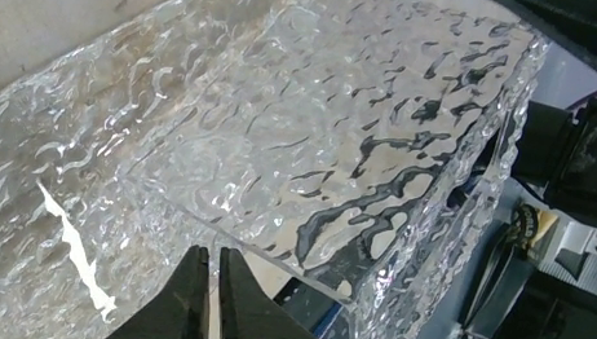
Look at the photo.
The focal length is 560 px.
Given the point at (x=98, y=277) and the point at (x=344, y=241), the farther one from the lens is the point at (x=98, y=277).
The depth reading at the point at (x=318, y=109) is 168 mm.
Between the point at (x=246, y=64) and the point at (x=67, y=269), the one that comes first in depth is the point at (x=67, y=269).
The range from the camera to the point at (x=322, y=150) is 155 mm.
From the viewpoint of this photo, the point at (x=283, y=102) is 171 mm away.
